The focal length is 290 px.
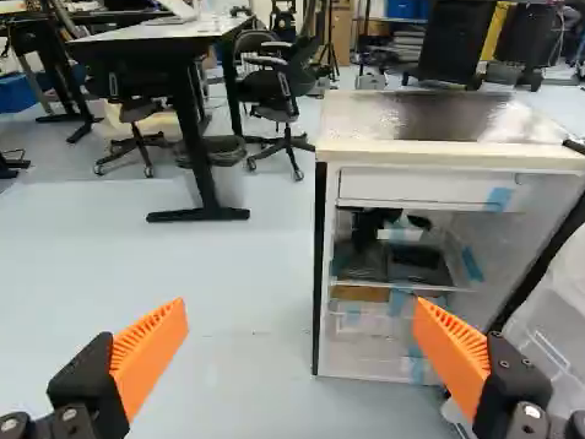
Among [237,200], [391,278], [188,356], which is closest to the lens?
[391,278]

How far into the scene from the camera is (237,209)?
5.486 feet

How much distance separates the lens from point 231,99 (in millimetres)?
2362

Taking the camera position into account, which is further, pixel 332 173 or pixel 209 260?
pixel 209 260

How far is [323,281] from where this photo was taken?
0.644 m

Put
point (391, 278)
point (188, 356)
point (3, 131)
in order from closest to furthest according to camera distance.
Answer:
point (391, 278) < point (188, 356) < point (3, 131)

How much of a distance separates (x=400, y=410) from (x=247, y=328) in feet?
1.957

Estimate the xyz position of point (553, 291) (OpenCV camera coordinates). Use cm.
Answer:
(43.5, 11.9, 45.9)

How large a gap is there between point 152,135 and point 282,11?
179.8 centimetres

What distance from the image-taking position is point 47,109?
3.569 m

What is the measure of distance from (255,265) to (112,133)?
2.380 metres

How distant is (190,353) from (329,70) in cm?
399.5

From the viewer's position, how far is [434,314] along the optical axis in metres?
0.152

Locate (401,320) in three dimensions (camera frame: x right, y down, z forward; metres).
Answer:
(0.339, 0.315, 0.877)

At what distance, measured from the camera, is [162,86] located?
187.8 cm

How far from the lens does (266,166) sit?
7.230 ft

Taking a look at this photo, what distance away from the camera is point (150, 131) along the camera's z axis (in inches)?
105.36

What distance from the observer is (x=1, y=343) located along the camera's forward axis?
110.6 cm

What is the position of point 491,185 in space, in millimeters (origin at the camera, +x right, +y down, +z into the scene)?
(386, -65, 559)

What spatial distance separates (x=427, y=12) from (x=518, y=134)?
4.639 metres

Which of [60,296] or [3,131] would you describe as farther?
[3,131]

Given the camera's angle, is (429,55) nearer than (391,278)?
No

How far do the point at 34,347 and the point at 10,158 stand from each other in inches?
89.36
